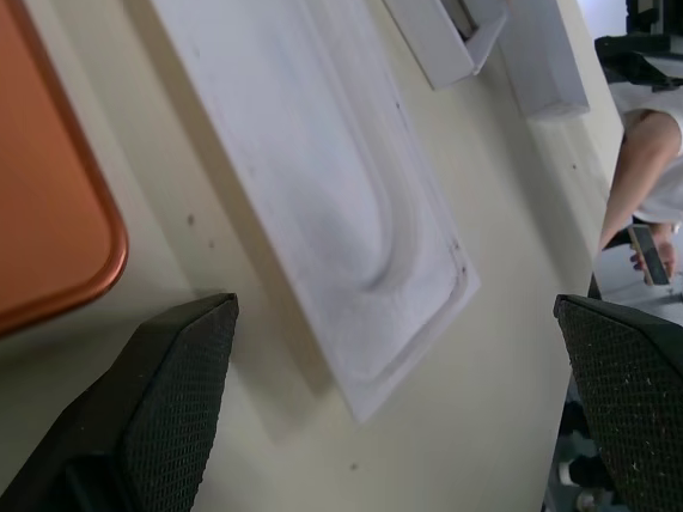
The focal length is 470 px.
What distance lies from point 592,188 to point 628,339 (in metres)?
0.431

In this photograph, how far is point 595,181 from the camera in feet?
1.531

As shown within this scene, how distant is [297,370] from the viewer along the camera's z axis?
0.378 ft

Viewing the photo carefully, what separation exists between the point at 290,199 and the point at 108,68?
0.165 ft

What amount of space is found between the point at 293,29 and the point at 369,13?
60 mm

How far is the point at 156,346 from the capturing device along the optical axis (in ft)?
0.230

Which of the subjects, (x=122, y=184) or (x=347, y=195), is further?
(x=347, y=195)

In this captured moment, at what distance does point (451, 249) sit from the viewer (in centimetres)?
19.0

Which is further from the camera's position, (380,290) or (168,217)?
(380,290)

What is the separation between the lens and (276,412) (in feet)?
0.356

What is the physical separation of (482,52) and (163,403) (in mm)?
229

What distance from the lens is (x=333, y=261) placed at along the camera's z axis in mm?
132

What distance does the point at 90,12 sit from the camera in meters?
0.100

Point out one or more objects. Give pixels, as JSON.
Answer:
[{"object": "person", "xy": [659, 183]}]

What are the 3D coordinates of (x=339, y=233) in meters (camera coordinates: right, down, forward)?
(-0.001, -0.007, 0.139)

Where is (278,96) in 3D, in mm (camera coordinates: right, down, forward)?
(-18, -45, 134)

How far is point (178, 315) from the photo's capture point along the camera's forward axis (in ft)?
0.266

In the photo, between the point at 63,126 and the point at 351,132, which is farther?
the point at 351,132
